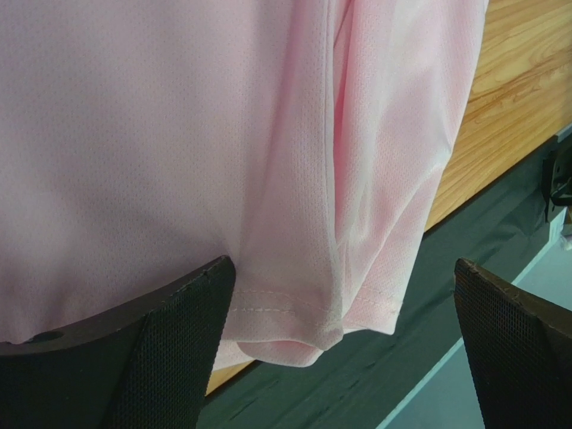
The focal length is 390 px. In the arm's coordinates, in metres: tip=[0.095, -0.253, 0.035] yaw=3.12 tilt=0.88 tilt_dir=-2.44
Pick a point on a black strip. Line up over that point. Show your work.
Black strip: pixel (339, 394)
Spot straight below the gripper: (319, 256)
Gap right in the image ≈ 0.028 m
Gap up in the image ≈ -0.104 m
Image right, in the arm's axes = (cos(yaw), sin(yaw)) = (cos(3.12), sin(3.12)) = (-1.000, 0.022)
Image up, in the arm's axes = (-sin(yaw), cos(yaw)) = (-0.022, -1.000)
Move = gap right × image right + gap up × image up = 0.028 × (-1.000, 0.022) + (-0.104) × (-0.022, -1.000) = (-0.026, 0.105) m
Goal = tip + move = (0.095, -0.253) + (-0.026, 0.105) = (0.069, -0.148) m
Length of the move = √((-0.026)² + 0.105²) = 0.108 m
Lined up to begin with (within 0.02 m)? 0.108 ≥ 0.02, so no
